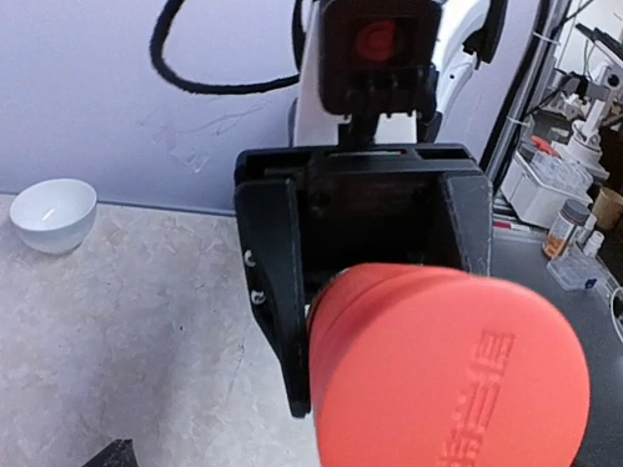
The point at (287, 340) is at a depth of 5.1 in.
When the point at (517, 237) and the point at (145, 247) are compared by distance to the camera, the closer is the point at (145, 247).
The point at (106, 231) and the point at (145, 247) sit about 2.7 in from each other.
